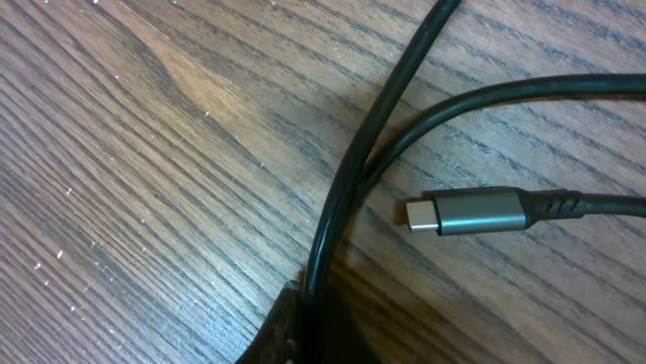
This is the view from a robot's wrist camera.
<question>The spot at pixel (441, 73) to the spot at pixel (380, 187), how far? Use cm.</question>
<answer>I'd say 3.6 centimetres.</answer>
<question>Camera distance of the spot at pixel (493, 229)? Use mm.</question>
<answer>That's 84 millimetres.</answer>
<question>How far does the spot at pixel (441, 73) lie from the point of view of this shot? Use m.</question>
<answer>About 0.089 metres.</answer>
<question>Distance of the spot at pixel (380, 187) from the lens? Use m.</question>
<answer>About 0.094 metres.</answer>
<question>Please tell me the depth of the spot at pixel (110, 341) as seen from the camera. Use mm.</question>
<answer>Roughly 113 millimetres from the viewpoint.</answer>
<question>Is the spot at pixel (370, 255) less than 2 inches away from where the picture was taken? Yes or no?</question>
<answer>no</answer>
